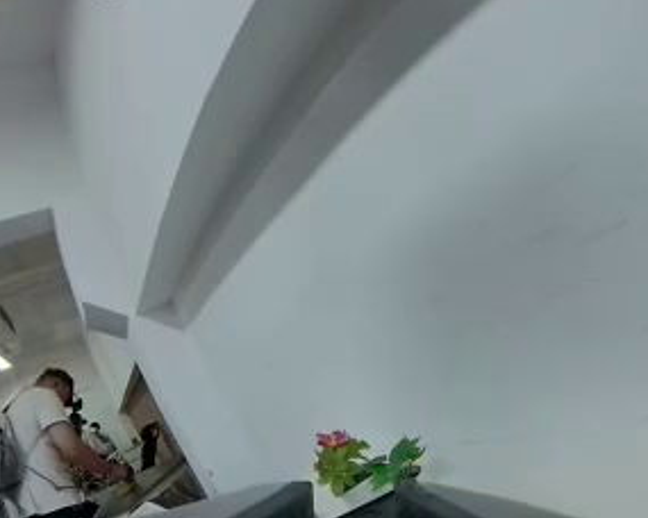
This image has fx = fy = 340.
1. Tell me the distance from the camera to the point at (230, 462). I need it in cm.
114.8 centimeters
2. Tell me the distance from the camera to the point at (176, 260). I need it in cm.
103.0 centimeters
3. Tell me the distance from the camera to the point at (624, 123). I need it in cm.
28.5 centimeters
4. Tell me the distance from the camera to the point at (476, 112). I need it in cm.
39.8 centimeters
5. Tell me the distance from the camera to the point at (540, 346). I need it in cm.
39.9 centimeters
